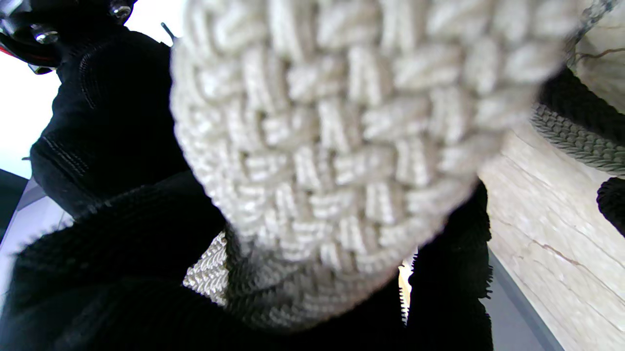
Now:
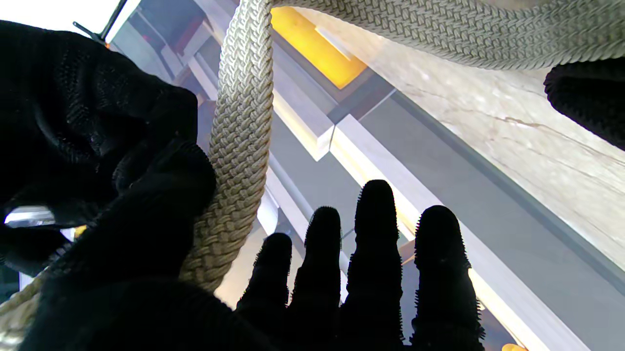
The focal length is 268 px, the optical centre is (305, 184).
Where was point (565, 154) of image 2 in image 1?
[598, 300]
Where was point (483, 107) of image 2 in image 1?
[523, 227]
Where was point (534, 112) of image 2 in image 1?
[578, 252]
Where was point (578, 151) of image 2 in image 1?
[614, 303]
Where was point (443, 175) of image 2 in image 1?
hidden
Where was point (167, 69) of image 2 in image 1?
hidden
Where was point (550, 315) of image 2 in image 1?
out of view
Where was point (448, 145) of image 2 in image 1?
hidden
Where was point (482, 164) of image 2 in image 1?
[502, 275]
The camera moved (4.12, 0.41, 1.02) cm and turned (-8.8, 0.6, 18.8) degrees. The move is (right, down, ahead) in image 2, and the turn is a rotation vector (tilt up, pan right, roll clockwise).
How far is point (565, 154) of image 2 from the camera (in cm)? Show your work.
Same point in image 1: (598, 300)
Lens distortion: too large to triangulate
Depth by eye ≈ 21.2 cm
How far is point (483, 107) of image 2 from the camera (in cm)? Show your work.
Same point in image 1: (523, 227)
Lens distortion: small
With the camera's turn undone = (523, 227) rotated by (8.8, -0.6, -18.8) degrees = (516, 114)
Parallax in x = 516 − 483 = 33 px
Pixels from centre = 516 − 305 = 211 px
Depth = (focal length × move right − pixels from centre × move ahead) ÷ parallax = (268 × 4.12 − 211 × 1.02) ÷ 33 = (1104.16 − 215.22) ÷ 33 = 888.94 ÷ 33 = 26.9 cm
